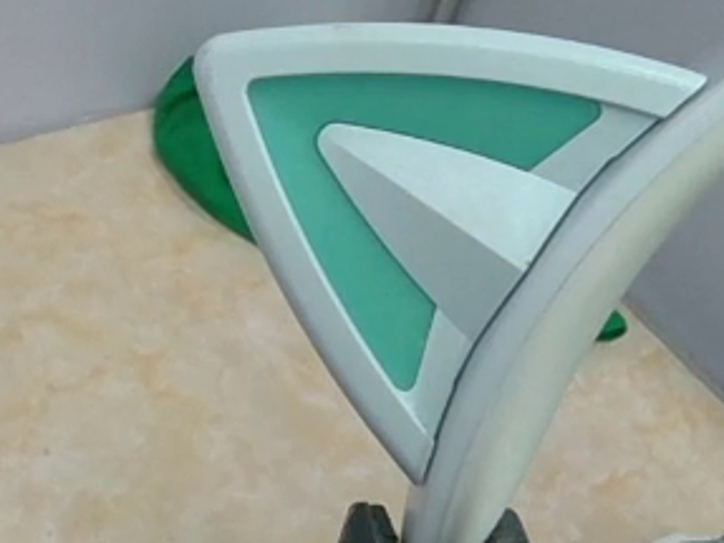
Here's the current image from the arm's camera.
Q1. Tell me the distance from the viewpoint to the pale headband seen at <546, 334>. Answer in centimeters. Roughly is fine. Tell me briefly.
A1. The camera is 12 cm from the pale headband seen at <546, 334>.

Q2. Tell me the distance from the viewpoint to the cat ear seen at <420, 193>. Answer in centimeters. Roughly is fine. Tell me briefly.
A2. The camera is 12 cm from the cat ear seen at <420, 193>.

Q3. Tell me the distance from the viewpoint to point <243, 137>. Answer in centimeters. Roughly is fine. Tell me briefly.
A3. The camera is 12 cm from point <243, 137>.

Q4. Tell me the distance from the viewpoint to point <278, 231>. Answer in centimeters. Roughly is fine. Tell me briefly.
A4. The camera is 12 cm from point <278, 231>.

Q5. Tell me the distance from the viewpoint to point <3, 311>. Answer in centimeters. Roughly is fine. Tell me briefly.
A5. The camera is 71 cm from point <3, 311>.

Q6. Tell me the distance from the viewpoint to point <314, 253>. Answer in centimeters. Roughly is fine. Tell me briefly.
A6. The camera is 12 cm from point <314, 253>.

